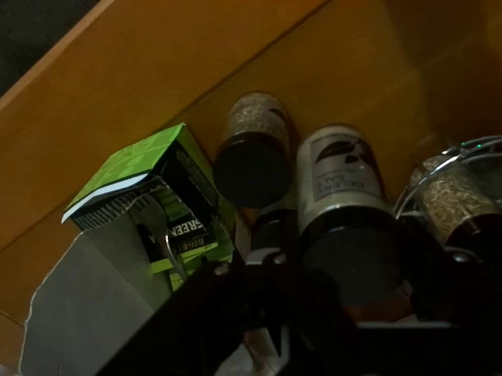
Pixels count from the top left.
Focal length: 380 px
[request] Is the container at [253, 165] more than 3.4 inches wide, edge to edge?
A. No
B. Yes
[reply] A. No
[request] Along the viewing direction, how far away is the container at [253, 165]?
A. 4.3 inches
B. 8.4 inches
[reply] B. 8.4 inches
[request] how far away is the container at [253, 165] from the fork at [148, 209]
A. 0.9 inches
B. 2.0 inches
C. 4.5 inches
D. 0.4 inches
[reply] C. 4.5 inches
